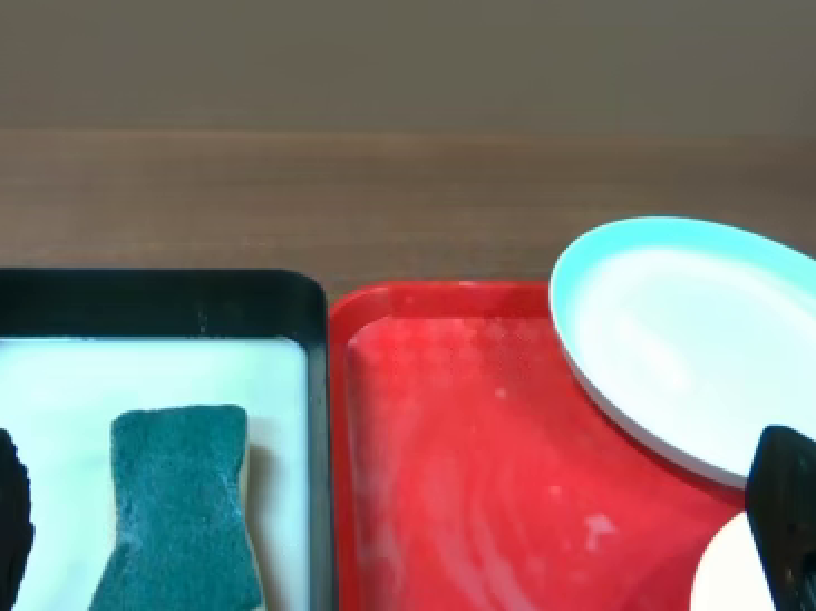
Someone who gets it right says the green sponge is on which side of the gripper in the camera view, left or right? left
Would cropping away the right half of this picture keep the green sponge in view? yes
